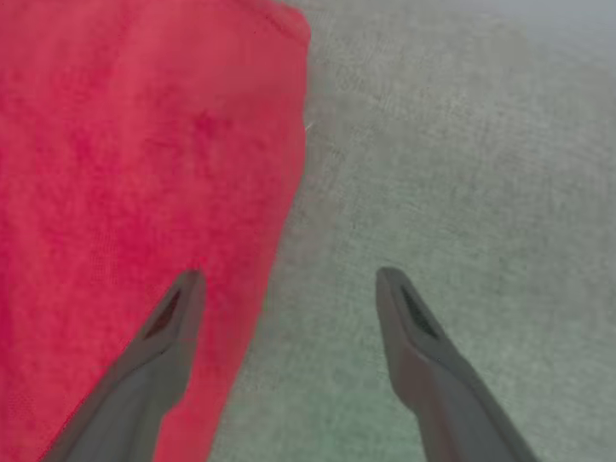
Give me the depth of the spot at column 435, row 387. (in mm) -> 77
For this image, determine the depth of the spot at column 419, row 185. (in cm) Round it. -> 18
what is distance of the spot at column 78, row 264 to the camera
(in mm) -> 145
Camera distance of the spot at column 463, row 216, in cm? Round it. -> 19
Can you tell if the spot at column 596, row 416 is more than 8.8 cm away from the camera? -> Yep
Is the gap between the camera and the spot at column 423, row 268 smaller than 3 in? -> Nope
